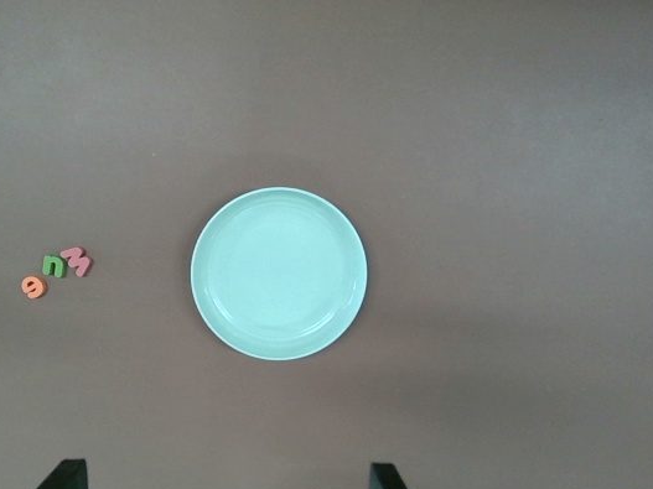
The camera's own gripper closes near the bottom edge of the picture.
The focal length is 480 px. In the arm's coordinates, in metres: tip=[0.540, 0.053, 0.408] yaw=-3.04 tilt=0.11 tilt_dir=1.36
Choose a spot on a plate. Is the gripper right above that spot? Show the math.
Plate: at (279, 256)
Spot straight below the gripper: (262, 275)
Error right in the image ≈ 0.019 m
Error up in the image ≈ 0.021 m
Image right, in the arm's axes = (cos(yaw), sin(yaw)) = (cos(-3.04), sin(-3.04)) = (-0.995, -0.101)
Image up, in the arm's axes = (-sin(yaw), cos(yaw)) = (0.101, -0.995)
Move = error right * image right + error up * image up = 0.019 * (-0.995, -0.101) + 0.021 * (0.101, -0.995) = (-0.017, -0.023) m
Target = tip + move = (0.540, 0.053) + (-0.017, -0.023) = (0.523, 0.030) m
Distance to move = sqrt((-0.017)^2 + (-0.023)^2) = 0.029 m
Lined up (within 0.02 m)? 0.029 >= 0.02, so no
